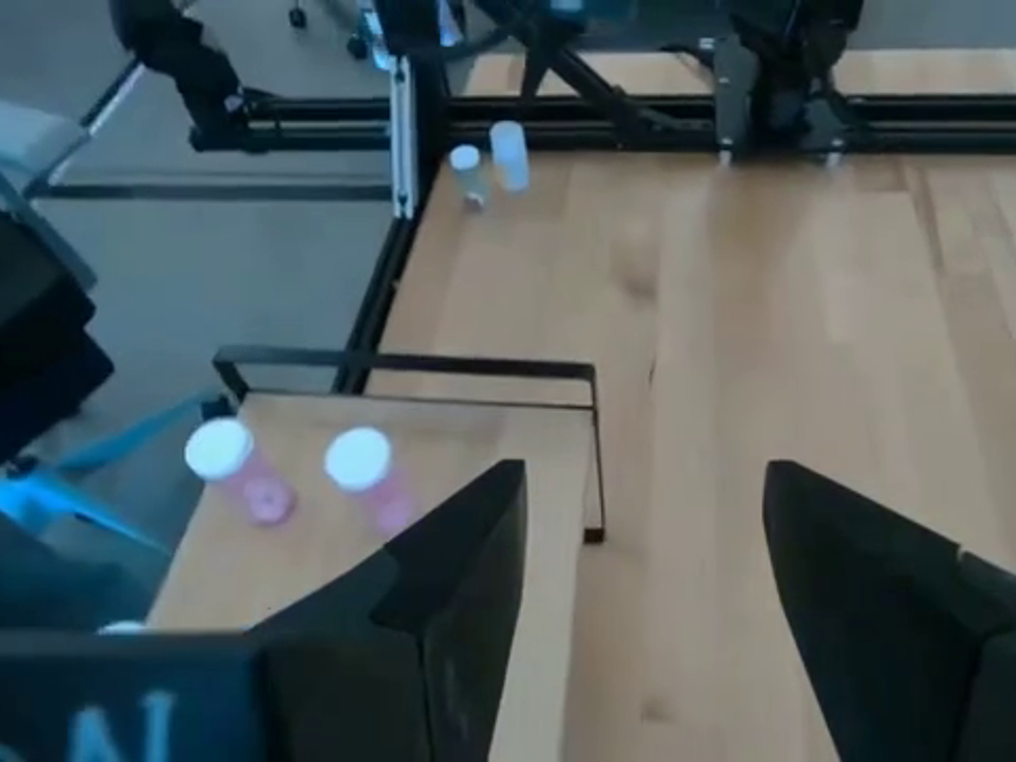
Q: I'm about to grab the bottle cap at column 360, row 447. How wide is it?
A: Looks like 1.1 inches.
